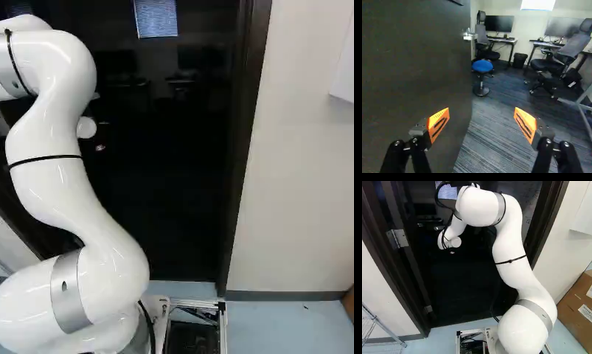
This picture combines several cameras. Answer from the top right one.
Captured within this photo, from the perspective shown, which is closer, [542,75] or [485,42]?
[542,75]

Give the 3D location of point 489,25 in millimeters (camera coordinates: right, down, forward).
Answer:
(281, -1835, 2436)

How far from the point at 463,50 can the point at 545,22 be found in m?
2.61

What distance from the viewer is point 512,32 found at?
95.83 inches

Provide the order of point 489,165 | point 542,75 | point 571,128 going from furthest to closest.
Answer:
point 542,75, point 571,128, point 489,165

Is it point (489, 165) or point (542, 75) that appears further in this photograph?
point (542, 75)

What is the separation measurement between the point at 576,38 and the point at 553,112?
1.22 metres

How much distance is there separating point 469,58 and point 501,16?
2.33 metres

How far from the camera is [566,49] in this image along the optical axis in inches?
54.50

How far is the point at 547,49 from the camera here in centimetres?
213.5

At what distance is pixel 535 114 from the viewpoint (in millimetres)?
1283

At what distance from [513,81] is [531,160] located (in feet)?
5.02

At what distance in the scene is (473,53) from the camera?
2751 mm

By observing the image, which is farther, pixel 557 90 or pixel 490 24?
pixel 490 24

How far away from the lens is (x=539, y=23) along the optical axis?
2061mm

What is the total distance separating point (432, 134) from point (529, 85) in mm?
2151

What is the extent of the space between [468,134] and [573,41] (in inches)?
82.88

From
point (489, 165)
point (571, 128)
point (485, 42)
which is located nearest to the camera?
point (489, 165)

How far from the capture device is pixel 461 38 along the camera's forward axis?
0.49m

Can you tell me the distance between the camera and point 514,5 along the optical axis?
211.2cm

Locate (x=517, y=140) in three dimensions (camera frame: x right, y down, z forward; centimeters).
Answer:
(43.1, 58.0, 99.0)

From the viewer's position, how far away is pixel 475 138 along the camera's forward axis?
39.08 inches

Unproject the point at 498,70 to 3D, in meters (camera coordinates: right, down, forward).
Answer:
(0.512, -0.568, 2.478)
